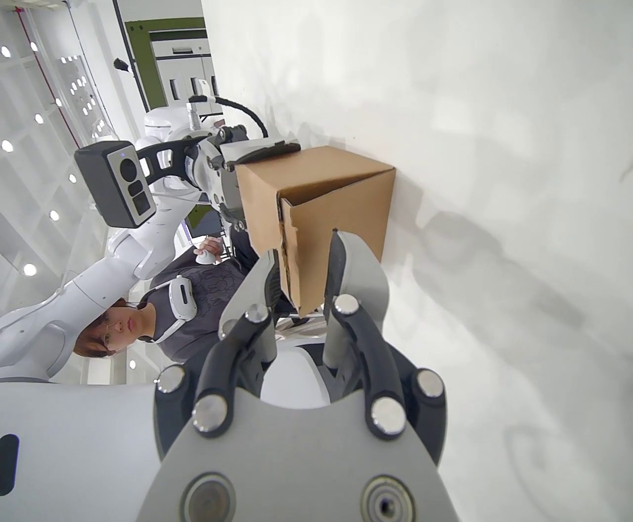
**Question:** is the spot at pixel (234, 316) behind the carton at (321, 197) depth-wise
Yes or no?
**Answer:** No.

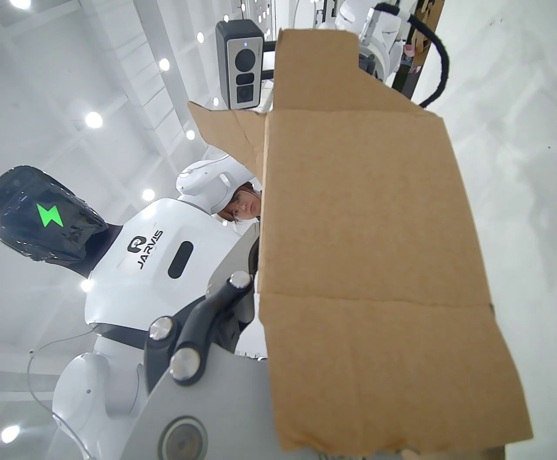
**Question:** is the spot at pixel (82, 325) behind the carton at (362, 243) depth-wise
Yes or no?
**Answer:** Yes.

